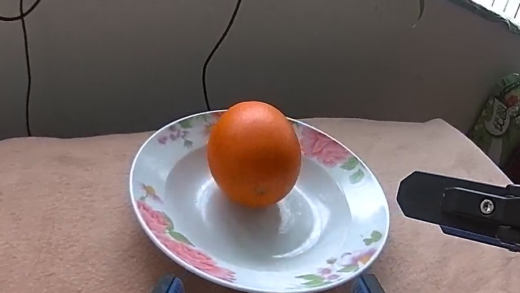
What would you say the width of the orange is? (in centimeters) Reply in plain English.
I'd say 6.0 centimeters.
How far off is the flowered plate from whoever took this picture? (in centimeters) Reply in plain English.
The depth is 23.9 centimeters.
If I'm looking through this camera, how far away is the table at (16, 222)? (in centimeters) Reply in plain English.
Looks like 19.9 centimeters.
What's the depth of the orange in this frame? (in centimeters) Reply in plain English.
The camera is 21.3 centimeters from the orange.
